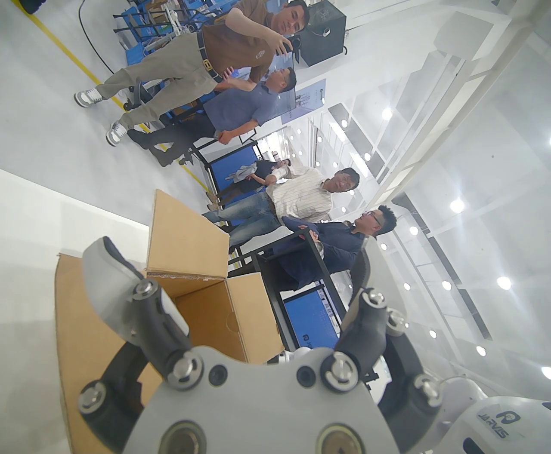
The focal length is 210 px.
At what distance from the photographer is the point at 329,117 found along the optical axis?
205.23 inches

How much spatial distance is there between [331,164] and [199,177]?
4368 millimetres

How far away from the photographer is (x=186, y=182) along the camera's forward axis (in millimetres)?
2666

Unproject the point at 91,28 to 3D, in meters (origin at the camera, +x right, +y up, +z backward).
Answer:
(-1.677, 1.967, -1.763)

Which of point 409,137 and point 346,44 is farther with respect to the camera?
point 409,137

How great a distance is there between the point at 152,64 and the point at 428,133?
4.966 meters

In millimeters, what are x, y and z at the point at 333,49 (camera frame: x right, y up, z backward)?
(1049, 2731, -2965)

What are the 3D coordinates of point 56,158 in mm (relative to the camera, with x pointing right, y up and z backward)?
(-1108, 386, -1026)

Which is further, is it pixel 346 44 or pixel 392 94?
pixel 392 94

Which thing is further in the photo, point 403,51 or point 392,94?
point 392,94

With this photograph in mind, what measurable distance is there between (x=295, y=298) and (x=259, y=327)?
2.640 m

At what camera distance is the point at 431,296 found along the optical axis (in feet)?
17.746

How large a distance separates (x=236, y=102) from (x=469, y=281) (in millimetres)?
6146

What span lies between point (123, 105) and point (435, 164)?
19.616 ft

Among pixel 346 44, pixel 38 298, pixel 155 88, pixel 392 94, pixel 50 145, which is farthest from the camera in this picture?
pixel 392 94

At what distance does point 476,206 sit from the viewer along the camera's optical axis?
399.5 cm

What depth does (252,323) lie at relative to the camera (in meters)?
0.545

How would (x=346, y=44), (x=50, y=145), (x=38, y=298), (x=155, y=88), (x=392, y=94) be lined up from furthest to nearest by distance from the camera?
(x=392, y=94)
(x=346, y=44)
(x=155, y=88)
(x=50, y=145)
(x=38, y=298)

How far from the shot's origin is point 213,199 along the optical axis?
3.437 m

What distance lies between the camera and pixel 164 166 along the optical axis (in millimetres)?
2138

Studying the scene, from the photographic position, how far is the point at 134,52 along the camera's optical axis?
2.341 meters

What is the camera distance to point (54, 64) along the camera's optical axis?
1.185m

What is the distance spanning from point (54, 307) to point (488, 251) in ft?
20.175
